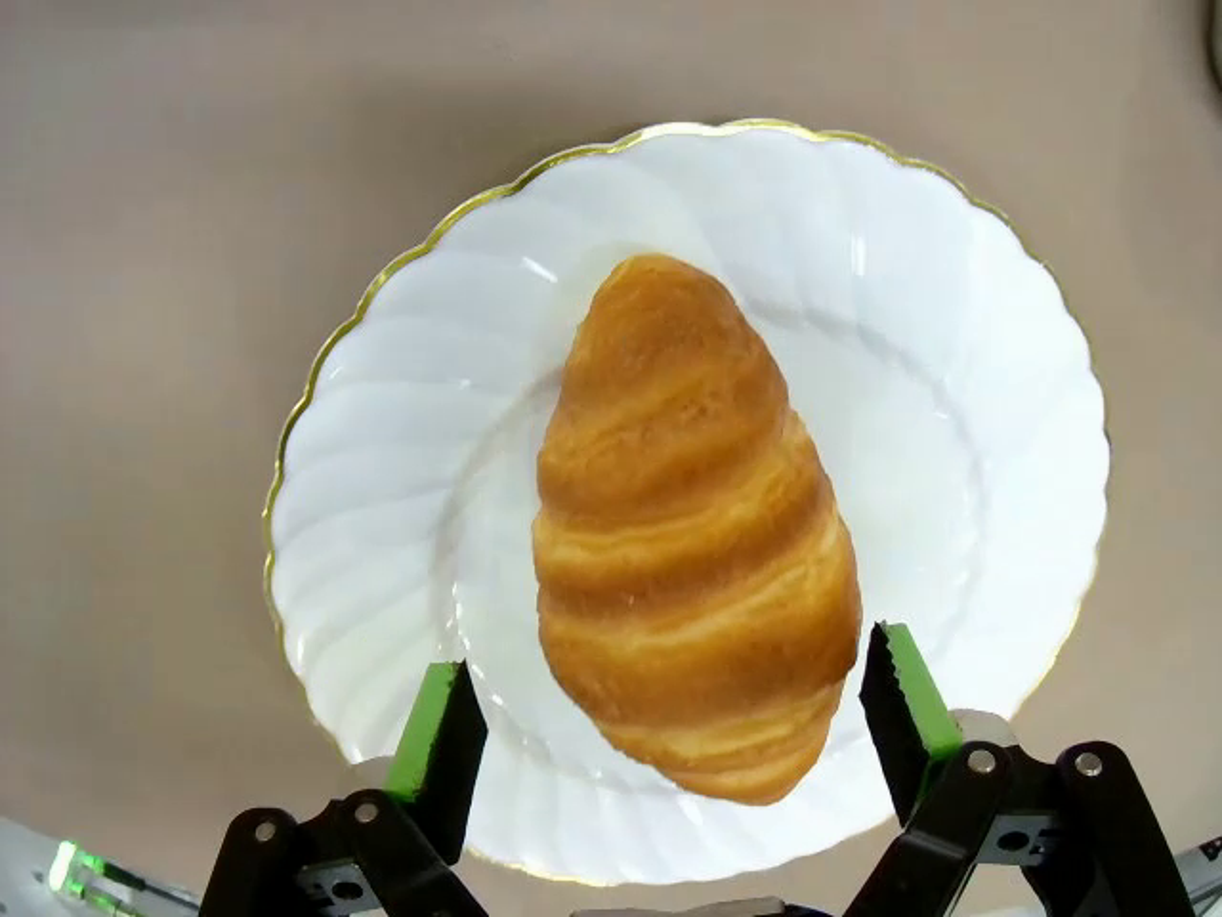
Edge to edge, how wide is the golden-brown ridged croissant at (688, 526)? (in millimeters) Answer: Something like 62 millimeters.
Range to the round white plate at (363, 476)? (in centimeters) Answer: Around 14.2 centimeters.
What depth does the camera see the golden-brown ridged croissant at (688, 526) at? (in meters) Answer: The depth is 0.121 meters.
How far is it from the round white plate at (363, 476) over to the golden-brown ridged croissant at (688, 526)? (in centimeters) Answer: Roughly 7.0 centimeters in a straight line.
